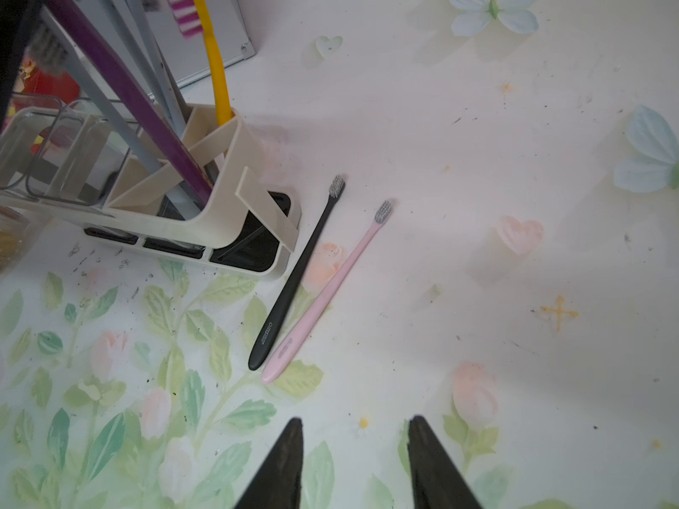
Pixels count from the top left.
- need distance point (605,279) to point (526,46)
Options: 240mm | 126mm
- 240mm
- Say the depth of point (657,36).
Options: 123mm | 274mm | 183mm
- 274mm
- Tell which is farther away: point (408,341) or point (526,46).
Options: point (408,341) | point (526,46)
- point (526,46)
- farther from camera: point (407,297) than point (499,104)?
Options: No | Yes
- No
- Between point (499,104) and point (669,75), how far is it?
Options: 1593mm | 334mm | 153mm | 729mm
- 153mm
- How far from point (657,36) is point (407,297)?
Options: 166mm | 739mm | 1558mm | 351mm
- 351mm
